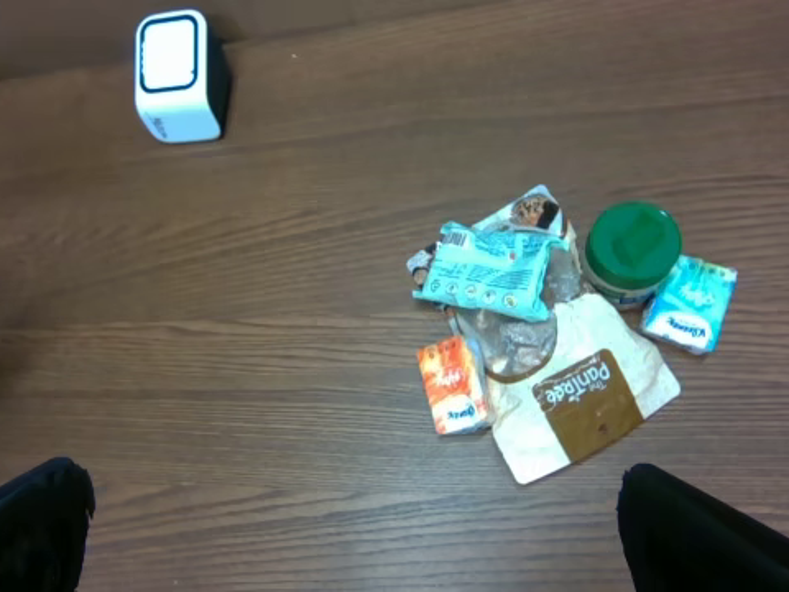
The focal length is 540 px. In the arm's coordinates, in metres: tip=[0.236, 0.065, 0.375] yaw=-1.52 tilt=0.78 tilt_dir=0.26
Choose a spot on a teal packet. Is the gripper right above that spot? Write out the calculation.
Teal packet: pixel (489, 268)
Where the gripper would land: (456, 481)
Gap right in the picture ≈ 0.037 m
Gap up in the picture ≈ 0.170 m
Picture right, in the arm's axes = (cos(yaw), sin(yaw)) = (cos(-1.52), sin(-1.52)) = (0.051, -0.999)
Picture up, in the arm's axes = (-sin(yaw), cos(yaw)) = (0.999, 0.051)
Move = gap right × picture right + gap up × picture up = 0.037 × (0.051, -0.999) + 0.170 × (0.999, 0.051) = (0.172, -0.028) m
New position = tip + move = (0.236, 0.065) + (0.172, -0.028) = (0.408, 0.037) m
Distance to move = √(0.172² + (-0.028)²) = 0.174 m
Lined up (within 0.02 m)? 0.174 ≥ 0.02, so no
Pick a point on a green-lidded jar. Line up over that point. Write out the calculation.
Green-lidded jar: pixel (635, 244)
Where the gripper would land: (456, 481)
Gap right in the picture ≈ 0.144 m
Gap up in the picture ≈ 0.169 m
Picture right, in the arm's axes = (cos(yaw), sin(yaw)) = (cos(-1.52), sin(-1.52)) = (0.051, -0.999)
Picture up, in the arm's axes = (-sin(yaw), cos(yaw)) = (0.999, 0.051)
Move = gap right × picture right + gap up × picture up = 0.144 × (0.051, -0.999) + 0.169 × (0.999, 0.051) = (0.176, -0.135) m
New position = tip + move = (0.236, 0.065) + (0.176, -0.135) = (0.412, -0.070) m
Distance to move = √(0.176² + (-0.135)²) = 0.222 m
Lined up before moving (within 0.02 m)? 0.222 ≥ 0.02, so no
